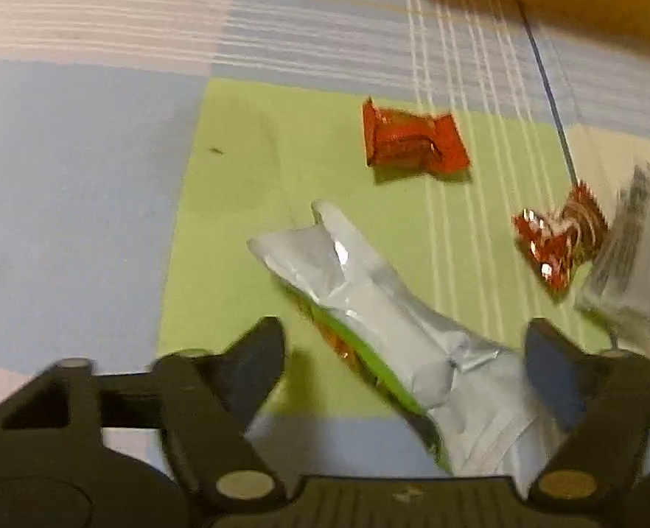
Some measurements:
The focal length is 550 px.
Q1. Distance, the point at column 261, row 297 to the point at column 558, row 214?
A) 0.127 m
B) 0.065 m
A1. A

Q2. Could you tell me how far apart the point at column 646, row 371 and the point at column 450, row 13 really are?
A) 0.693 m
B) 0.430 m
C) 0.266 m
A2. C

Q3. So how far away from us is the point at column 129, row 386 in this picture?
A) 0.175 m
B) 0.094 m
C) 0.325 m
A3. B

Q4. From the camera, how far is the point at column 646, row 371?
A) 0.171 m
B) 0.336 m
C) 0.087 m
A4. C

